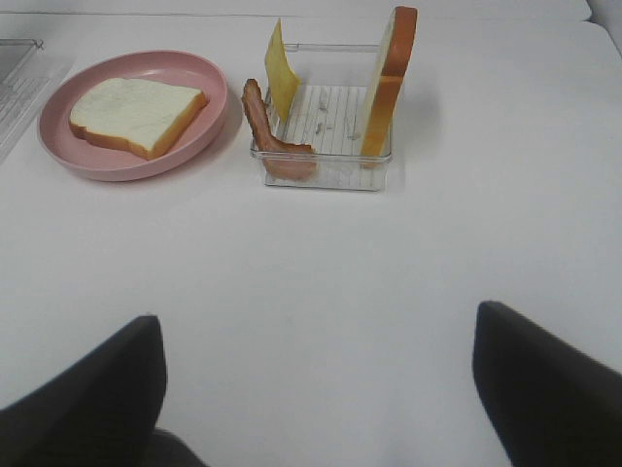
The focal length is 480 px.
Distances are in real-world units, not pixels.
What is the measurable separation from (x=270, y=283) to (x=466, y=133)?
10.73 inches

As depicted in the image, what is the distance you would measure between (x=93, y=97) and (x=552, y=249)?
1.633ft

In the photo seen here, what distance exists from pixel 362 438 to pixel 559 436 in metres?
0.271

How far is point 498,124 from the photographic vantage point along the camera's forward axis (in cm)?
53.2

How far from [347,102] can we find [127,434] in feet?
1.672

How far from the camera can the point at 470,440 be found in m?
0.327

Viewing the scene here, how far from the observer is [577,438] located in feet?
0.259

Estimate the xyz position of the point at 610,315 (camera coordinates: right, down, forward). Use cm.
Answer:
(23.2, 7.7, 38.0)

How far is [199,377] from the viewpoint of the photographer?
365 mm

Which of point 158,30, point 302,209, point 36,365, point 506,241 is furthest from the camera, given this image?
point 158,30

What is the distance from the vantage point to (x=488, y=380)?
0.112 meters

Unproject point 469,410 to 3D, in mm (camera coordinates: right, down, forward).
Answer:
(110, 135, 340)

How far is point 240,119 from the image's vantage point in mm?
561

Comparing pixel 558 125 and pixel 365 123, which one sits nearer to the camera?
pixel 365 123

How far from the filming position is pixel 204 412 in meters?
0.349

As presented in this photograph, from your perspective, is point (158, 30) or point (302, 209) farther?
point (158, 30)

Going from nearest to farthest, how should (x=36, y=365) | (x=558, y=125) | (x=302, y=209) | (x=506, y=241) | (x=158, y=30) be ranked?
(x=36, y=365)
(x=506, y=241)
(x=302, y=209)
(x=558, y=125)
(x=158, y=30)

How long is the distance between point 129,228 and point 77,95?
215mm

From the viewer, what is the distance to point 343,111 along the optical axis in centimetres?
56.0

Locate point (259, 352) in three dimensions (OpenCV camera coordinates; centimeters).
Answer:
(-4.0, 10.6, 37.5)

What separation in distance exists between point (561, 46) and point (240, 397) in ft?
1.873

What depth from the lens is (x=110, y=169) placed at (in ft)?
1.559

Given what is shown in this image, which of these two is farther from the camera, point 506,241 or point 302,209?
point 302,209
